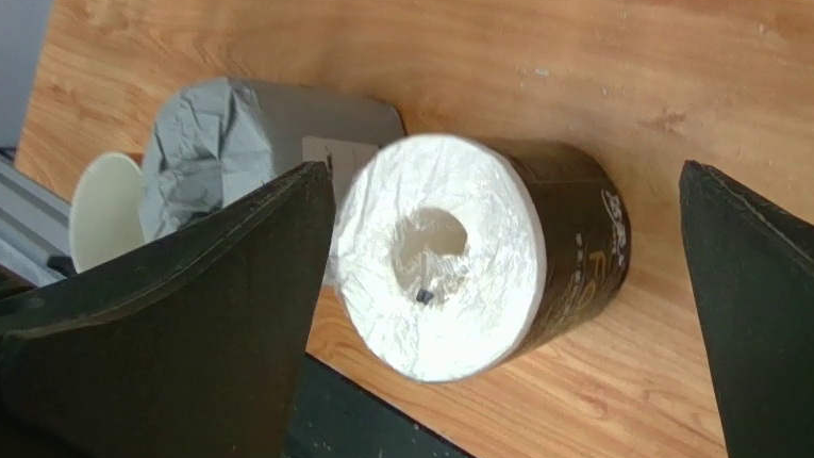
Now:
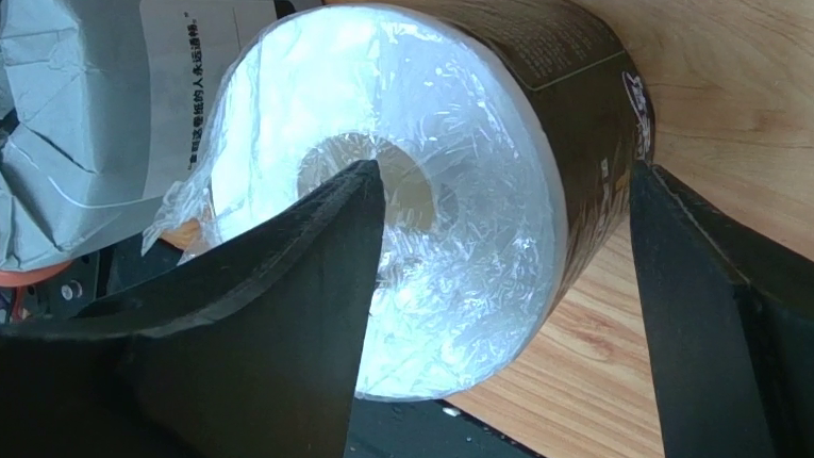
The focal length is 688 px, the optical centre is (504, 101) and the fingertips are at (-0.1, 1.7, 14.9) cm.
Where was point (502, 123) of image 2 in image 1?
[511, 201]
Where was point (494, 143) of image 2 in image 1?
[506, 214]
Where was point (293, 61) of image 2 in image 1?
[392, 166]
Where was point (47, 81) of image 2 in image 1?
[246, 183]
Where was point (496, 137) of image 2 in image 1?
[507, 210]
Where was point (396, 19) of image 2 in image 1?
[454, 142]
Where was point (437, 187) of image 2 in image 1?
[472, 239]
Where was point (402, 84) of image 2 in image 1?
[455, 180]
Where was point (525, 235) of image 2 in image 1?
[521, 265]
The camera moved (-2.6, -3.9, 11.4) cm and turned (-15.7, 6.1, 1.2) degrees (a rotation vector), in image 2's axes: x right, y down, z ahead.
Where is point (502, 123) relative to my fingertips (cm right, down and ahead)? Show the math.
Match in image 1: (511, 201)
Lens distortion: small
With the camera's turn undone = (511, 201) rotated by (15.7, -6.1, -1.2) degrees = (437, 12)
Shift in y = 12 - 123 = -111 px
Pixels from centre = 12 - 101 = -89 px
Depth = (focal length * move down - pixels from centre * move ahead) / shift = (688 * (-3.9) - (-89) * 11.4) / (-111) = (-2683.2 - (-1014.6)) / (-111) = -1668.6 / (-111) = 15.0 cm
Right of the camera = (x - centre x) * depth / focal length = (502 - 504) * 15.0 / 688 = 0.0 cm
Down from the camera = (y - centre y) * depth / focal length = (123 - 101) * 15.0 / 688 = 0.5 cm
Offset = (right, down, depth) - fingertips = (0.0, 0.5, 15.0) - (-0.1, 1.7, 14.9) = (0.1, -1.2, 0.1) cm
Would closing now pinch that exact spot? maybe
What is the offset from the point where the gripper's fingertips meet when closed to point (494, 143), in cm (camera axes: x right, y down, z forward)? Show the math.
Match in image 1: (506, 214)
Lens distortion: small
With the camera's turn undone = (506, 214) rotated by (15.7, -6.1, -1.2) degrees = (433, 25)
Shift in y = 25 - 143 = -118 px
Pixels from centre = 25 - 101 = -76 px
Depth = (focal length * move down - pixels from centre * move ahead) / shift = (688 * (-3.9) - (-76) * 11.4) / (-118) = (-2683.2 - (-866.4)) / (-118) = -1816.8 / (-118) = 15.4 cm
Right of the camera = (x - centre x) * depth / focal length = (494 - 504) * 15.4 / 688 = -0.2 cm
Down from the camera = (y - centre y) * depth / focal length = (143 - 101) * 15.4 / 688 = 0.9 cm
Offset = (right, down, depth) - fingertips = (-0.2, 0.9, 15.4) - (-0.1, 1.7, 14.9) = (-0.1, -0.8, 0.5) cm
Would closing now pinch that exact spot? maybe
